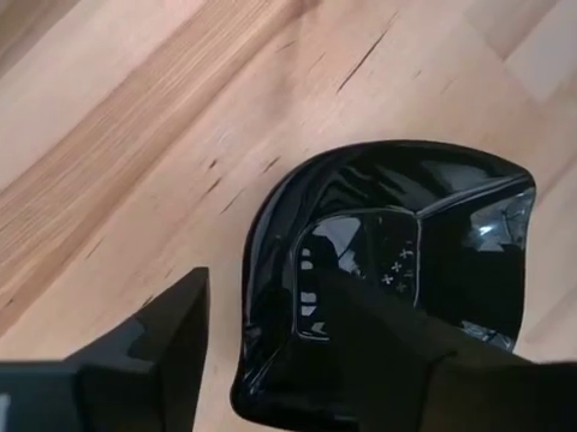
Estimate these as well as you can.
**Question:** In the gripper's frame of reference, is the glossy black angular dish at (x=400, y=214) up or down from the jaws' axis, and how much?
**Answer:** 1.8 cm up.

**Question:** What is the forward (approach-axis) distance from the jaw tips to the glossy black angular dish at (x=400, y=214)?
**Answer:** Roughly 1.0 cm.

